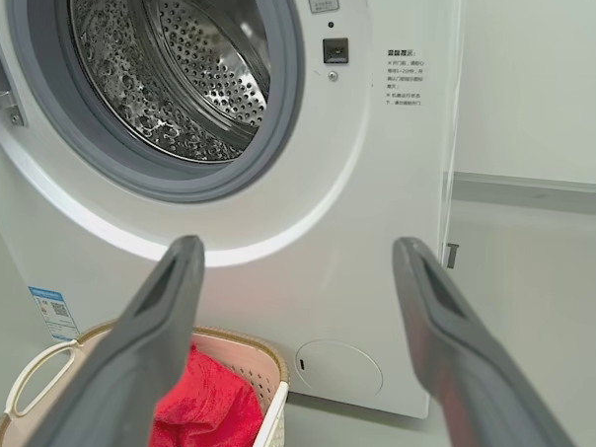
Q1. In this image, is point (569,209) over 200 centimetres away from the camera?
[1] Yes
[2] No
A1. [2]

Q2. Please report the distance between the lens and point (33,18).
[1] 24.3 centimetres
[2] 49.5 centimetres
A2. [2]

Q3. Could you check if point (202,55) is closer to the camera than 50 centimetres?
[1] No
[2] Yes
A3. [1]

